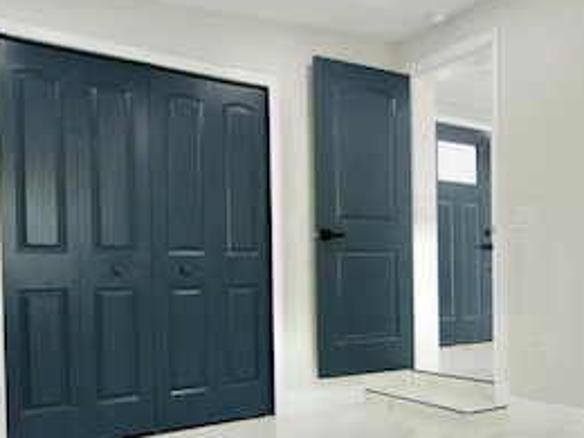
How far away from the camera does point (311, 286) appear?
13.7 feet

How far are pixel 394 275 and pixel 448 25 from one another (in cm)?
165

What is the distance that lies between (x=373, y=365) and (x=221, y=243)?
1308 millimetres

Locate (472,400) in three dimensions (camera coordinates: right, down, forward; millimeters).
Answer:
(1081, 1088, 3735)

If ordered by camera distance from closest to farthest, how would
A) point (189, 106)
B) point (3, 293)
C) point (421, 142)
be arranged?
point (3, 293), point (189, 106), point (421, 142)

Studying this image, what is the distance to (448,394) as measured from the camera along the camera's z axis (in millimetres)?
3995

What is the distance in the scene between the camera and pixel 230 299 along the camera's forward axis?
3.90 metres

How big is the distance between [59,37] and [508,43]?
2445mm

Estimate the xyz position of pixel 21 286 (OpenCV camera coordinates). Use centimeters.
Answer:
(-134, 35, 332)

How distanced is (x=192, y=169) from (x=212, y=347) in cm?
104

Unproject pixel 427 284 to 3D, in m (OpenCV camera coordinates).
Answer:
(0.98, 0.48, 4.59)

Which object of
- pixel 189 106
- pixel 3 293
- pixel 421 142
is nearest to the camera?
pixel 3 293

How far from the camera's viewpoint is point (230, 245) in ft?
12.9

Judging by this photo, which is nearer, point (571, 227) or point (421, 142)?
point (571, 227)

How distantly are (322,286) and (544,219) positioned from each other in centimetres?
141

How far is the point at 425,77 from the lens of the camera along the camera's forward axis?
4.53 m

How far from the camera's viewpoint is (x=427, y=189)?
4601mm

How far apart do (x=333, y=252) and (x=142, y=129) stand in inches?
54.4

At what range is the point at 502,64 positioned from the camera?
378 cm

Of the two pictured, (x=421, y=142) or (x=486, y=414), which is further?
(x=421, y=142)

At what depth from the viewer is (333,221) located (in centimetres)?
419

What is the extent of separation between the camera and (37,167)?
11.2 feet
